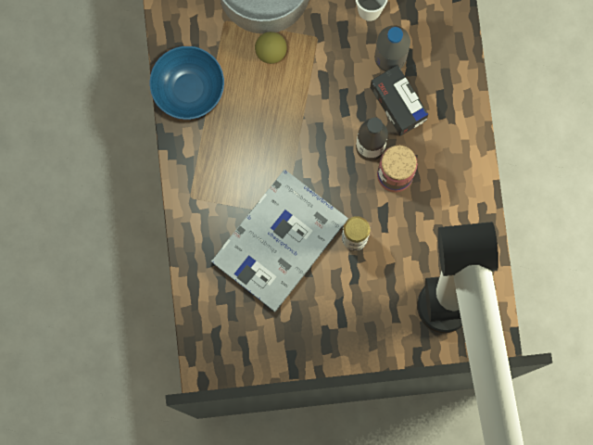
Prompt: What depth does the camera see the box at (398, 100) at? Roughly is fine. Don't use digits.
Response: Three hundred forty-five centimetres

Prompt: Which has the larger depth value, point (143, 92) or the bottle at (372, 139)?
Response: Point (143, 92)

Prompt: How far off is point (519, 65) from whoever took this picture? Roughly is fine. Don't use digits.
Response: Four hundred seventeen centimetres

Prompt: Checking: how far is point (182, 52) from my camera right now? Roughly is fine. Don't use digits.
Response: Three hundred fifty centimetres

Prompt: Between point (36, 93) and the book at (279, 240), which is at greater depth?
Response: Point (36, 93)

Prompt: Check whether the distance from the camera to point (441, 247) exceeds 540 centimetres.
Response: No

